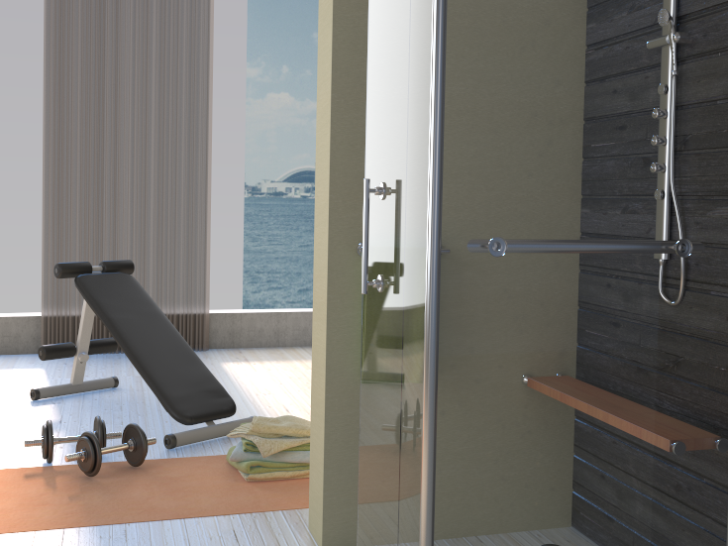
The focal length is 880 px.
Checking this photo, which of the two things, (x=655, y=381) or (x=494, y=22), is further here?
(x=655, y=381)

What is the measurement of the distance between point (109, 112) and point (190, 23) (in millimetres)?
847

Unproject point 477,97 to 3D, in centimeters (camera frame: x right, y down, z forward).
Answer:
(25, -39, 193)

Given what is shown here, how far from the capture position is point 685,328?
213cm

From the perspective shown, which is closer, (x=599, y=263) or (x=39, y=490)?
(x=599, y=263)

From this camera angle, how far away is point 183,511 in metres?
3.14

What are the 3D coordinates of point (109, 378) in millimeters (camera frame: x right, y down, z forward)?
(-1445, 594, 5061)

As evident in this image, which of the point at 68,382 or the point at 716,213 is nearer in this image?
the point at 716,213

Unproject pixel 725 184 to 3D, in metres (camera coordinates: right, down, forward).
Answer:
(0.89, -0.22, 2.12)

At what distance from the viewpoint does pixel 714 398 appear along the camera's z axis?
2167 millimetres

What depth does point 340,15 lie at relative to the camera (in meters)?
2.69

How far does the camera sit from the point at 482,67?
1.93 meters

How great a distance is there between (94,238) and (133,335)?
196 cm

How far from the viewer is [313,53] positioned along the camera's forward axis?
36.1m

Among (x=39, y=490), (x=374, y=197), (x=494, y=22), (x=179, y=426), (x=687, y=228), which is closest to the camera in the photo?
(x=494, y=22)

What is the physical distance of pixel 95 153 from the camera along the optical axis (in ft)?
19.8

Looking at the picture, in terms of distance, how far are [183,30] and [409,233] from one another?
15.0 ft

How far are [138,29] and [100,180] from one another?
1.08 m

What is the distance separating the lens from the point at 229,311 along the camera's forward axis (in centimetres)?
652

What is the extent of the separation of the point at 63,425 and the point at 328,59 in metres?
2.46

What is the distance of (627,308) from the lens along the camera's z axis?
2078mm

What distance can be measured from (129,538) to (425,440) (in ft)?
4.51

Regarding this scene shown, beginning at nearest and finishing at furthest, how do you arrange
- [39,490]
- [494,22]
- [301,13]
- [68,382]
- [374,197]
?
[494,22]
[374,197]
[39,490]
[68,382]
[301,13]
